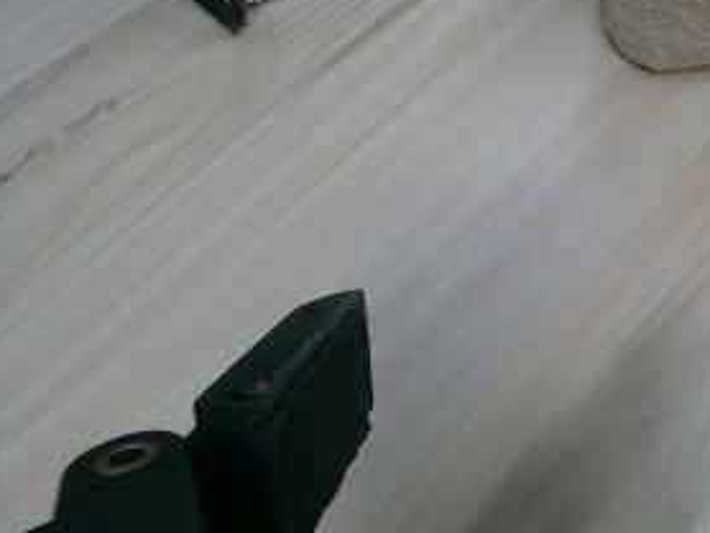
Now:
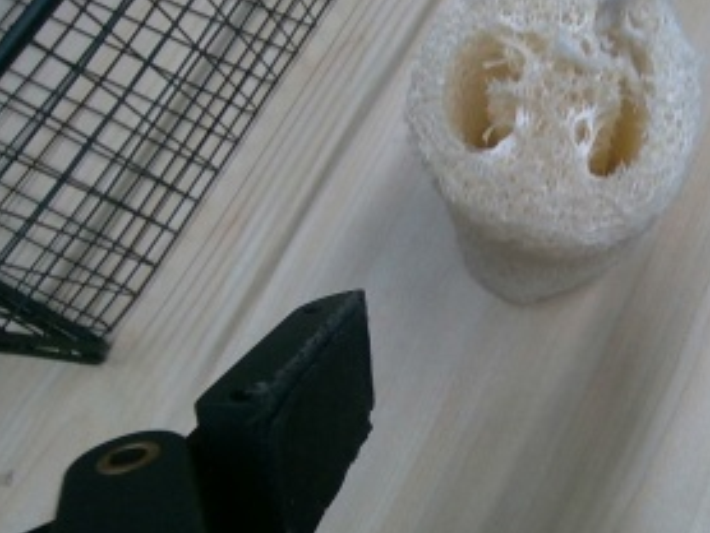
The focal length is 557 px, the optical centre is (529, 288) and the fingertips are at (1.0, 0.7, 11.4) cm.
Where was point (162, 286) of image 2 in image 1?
out of view
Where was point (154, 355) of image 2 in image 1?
[285, 40]
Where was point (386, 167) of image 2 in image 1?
out of view
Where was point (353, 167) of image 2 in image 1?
out of view
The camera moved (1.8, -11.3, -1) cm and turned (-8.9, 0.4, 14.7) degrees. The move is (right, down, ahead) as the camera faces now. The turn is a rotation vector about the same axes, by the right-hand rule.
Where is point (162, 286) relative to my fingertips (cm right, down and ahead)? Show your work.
In image 1: out of view, so can't triangulate
Depth by eye: about 19.1 cm
Right of the camera = (x - centre x) * depth / focal length = (162 - 529) * 19.1 / 557 = -12.6 cm
Down from the camera = (y - centre y) * depth / focal length = (286 - 288) * 19.1 / 557 = -0.1 cm
Offset = (right, down, depth) - fingertips = (-12.6, -0.1, 19.1) - (1.0, 0.7, 11.4) = (-13.6, -0.8, 7.7) cm
Between the fingers? no
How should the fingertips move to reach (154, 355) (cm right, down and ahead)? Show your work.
In image 1: (285, 40)
Lens distortion: small
Corrected for the turn = (285, 40) rotated by (8.9, -0.4, -14.7) degrees = (190, 7)
Disparity in y = 7 - 355 = -348 px
Pixels from centre = 7 - 288 = -281 px
Depth = (focal length * move down - pixels from centre * move ahead) / disparity = (557 * (-11.3) - (-281) * (-1)) / (-348) = (-6294.1 - 281) / (-348) = -6575.1 / (-348) = 18.9 cm
Right of the camera: about -12.9 cm
Down from the camera: about 2.3 cm
Offset = (right, down, depth) - fingertips = (-12.9, 2.3, 18.9) - (1.0, 0.7, 11.4) = (-13.9, 1.6, 7.5) cm
Between the fingers? no
